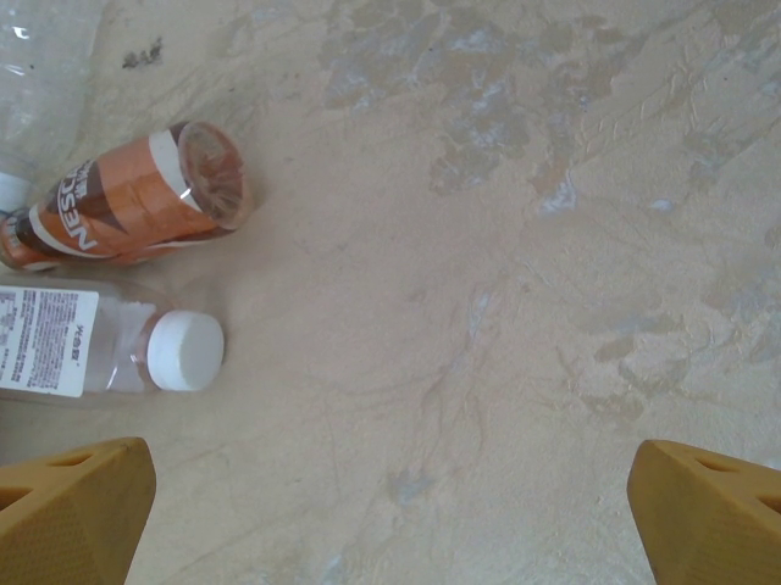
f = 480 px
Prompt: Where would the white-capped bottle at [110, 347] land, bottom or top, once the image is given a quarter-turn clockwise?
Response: top

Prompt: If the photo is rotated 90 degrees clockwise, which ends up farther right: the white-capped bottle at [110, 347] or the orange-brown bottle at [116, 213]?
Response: the orange-brown bottle

